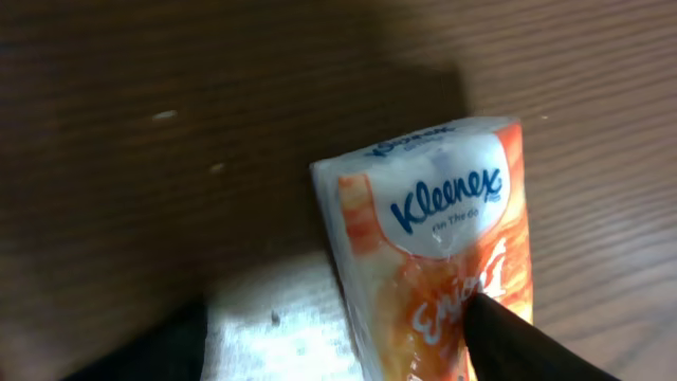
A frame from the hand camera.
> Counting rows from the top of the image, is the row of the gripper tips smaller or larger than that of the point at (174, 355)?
smaller
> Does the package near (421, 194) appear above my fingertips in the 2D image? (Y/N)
Y
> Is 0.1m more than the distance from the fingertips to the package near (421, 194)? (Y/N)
Y
